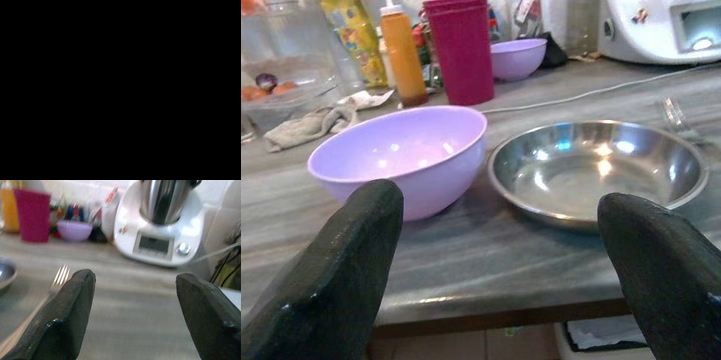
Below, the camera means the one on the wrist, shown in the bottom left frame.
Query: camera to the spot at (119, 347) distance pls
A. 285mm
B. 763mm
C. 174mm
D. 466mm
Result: C
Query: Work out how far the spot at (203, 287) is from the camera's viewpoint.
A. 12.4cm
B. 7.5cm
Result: B
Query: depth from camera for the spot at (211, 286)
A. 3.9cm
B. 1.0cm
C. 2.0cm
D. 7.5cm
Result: D
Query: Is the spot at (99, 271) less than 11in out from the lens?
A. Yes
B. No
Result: B
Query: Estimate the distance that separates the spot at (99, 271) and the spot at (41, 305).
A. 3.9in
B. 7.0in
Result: B
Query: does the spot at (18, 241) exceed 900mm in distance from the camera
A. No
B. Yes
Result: A
